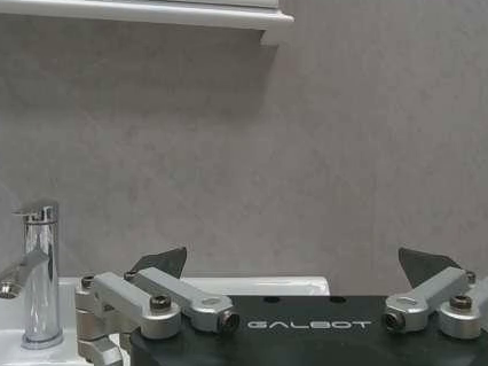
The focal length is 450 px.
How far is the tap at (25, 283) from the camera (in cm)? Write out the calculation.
Physical span ≈ 18.6 cm
Opposite edges: (23, 206), (28, 348)
Span in pixels = sqrt((28 - 23)^2 + (348 - 206)^2) = 142 px
Distance from the camera = focal length * physical span / span in pixels = 450 * 18.6 / 142 = 58.9 cm
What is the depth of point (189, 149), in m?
0.67
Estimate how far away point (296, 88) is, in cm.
68.4
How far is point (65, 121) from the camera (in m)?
0.64
